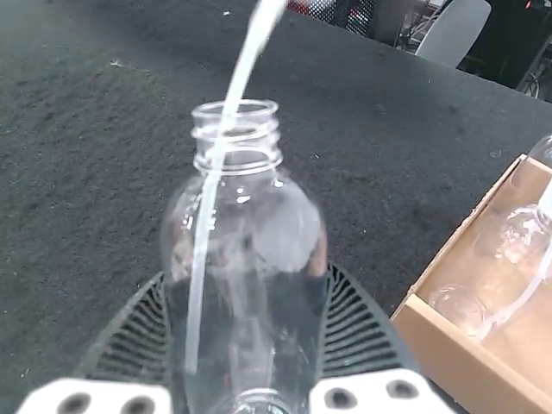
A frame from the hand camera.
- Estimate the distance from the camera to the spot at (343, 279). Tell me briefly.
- Depth: 13.3 cm.
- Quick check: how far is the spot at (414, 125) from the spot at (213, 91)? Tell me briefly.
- 18.9 cm
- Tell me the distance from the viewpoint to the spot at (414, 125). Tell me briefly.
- 36.3 cm, roughly.
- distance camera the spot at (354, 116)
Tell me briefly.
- It's 36.7 cm away.
